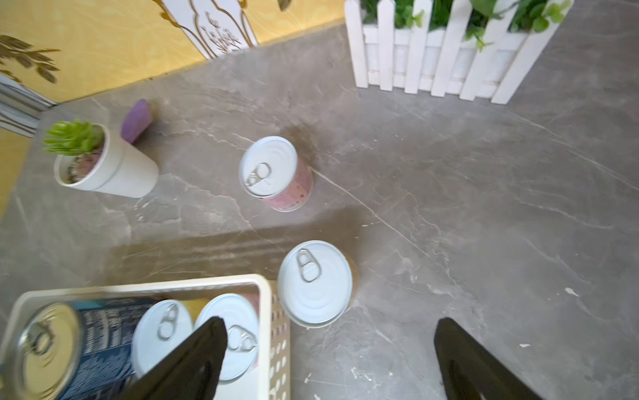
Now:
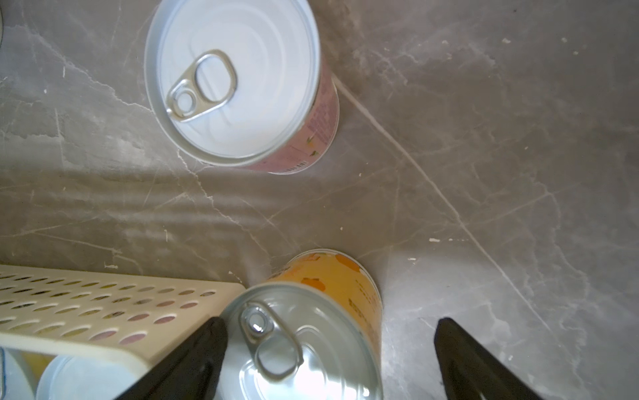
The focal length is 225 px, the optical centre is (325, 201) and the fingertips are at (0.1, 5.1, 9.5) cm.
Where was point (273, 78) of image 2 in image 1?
[282, 167]
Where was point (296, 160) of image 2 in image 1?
[294, 197]
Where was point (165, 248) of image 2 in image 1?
[230, 263]
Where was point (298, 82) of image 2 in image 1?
[291, 166]
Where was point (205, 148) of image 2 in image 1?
[259, 193]
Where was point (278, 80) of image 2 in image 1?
[284, 167]
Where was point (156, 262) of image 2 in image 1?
[225, 272]
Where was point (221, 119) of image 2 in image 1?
[265, 183]
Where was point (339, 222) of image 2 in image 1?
[319, 228]
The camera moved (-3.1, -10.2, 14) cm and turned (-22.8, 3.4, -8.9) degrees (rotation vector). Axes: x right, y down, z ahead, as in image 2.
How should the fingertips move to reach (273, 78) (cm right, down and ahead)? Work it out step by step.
Same point in image 1: (282, 167)
Lens distortion: small, but non-square pixels can throw off triangulation
Estimated depth ≈ 8.9 cm
Right of the camera ≈ -2.1 cm
Down from the camera ≈ -4.5 cm
Offset = (right, down, depth) - fingertips = (-2.1, -4.5, 8.9) - (0.1, 5.1, 9.5) = (-2.2, -9.6, -0.6) cm
Would the fingertips close on that exact spot? no
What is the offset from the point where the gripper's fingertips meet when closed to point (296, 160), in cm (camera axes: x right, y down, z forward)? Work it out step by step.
Same point in image 1: (294, 197)
Lens distortion: small
With the camera's turn undone = (294, 197) rotated by (22.8, -3.4, 8.9) degrees = (285, 95)
Shift in y = 95 - 160 = -65 px
Pixels from centre = 95 - 201 = -106 px
Depth = (focal length · move down - pixels from centre · move ahead) / shift = (225 · (-10.2) - (-106) · 14) / (-65) = (-2295 - (-1484)) / (-65) = -811 / (-65) = 12.5 cm
Right of the camera ≈ -1.7 cm
Down from the camera ≈ -2.1 cm
Offset = (right, down, depth) - fingertips = (-1.7, -2.1, 12.5) - (0.1, 5.1, 9.5) = (-1.8, -7.2, 3.0) cm
Would the fingertips close on that exact spot? no
